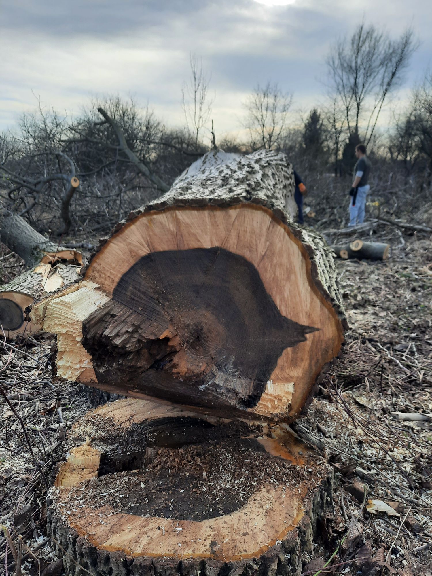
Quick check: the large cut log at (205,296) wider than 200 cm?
No
